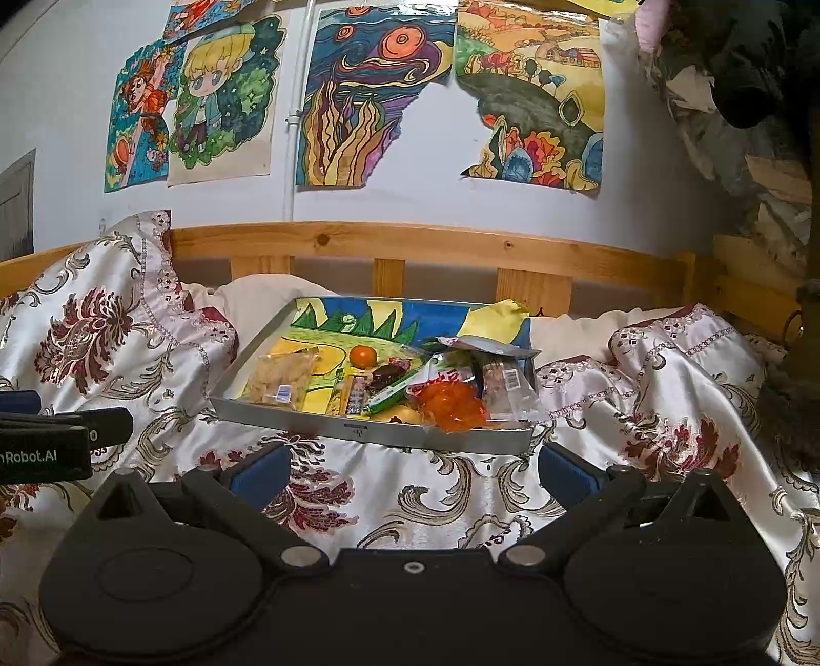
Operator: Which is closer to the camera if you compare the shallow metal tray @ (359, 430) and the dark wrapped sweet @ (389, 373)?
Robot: Between the shallow metal tray @ (359, 430) and the dark wrapped sweet @ (389, 373), the one closer to the camera is the shallow metal tray.
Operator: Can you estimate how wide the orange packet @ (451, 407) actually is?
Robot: For the orange packet @ (451, 407), the width is 6.2 centimetres.
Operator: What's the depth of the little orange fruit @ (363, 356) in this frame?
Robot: The distance between the lens and the little orange fruit @ (363, 356) is 46.4 centimetres.
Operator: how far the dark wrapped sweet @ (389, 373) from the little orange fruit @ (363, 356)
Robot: The direct distance between the dark wrapped sweet @ (389, 373) and the little orange fruit @ (363, 356) works out to 4.6 centimetres.
